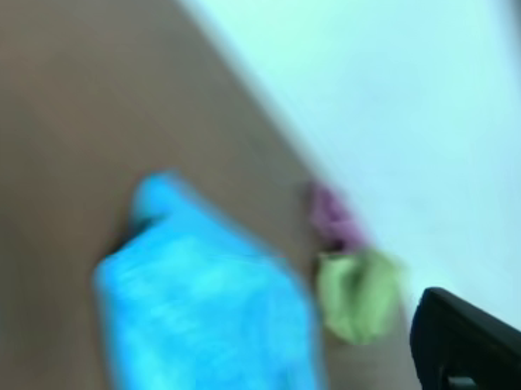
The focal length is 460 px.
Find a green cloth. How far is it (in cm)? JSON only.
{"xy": [359, 275], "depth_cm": 66.3}
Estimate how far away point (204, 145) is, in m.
0.507
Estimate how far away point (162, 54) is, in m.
0.508
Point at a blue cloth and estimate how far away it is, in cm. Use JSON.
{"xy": [203, 302], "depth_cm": 38.2}
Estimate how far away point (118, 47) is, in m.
0.433
